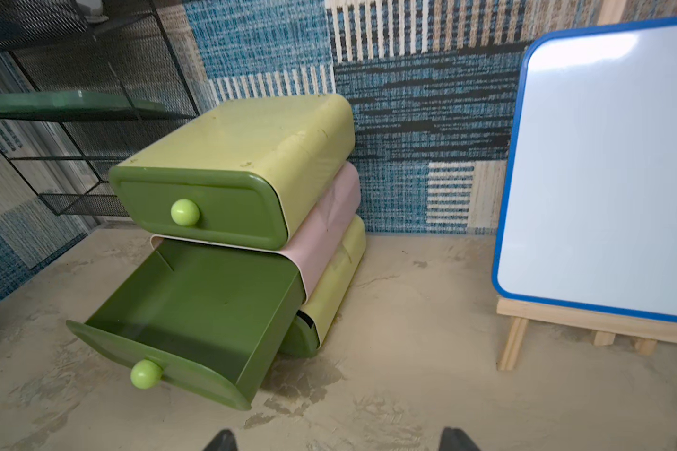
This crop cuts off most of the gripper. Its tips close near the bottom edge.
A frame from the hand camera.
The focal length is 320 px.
[request] How far off are the gripper fingertips from the drawer near column 195, row 320?
[reply] 31.6 centimeters
[request] Find the depth of the round light-green knob near column 144, row 371.
[reply] 27.7 centimeters
[request] Determine the left-right offset of the round light-green knob near column 144, row 371 from the fingertips.
[reply] Left 17.2 centimeters
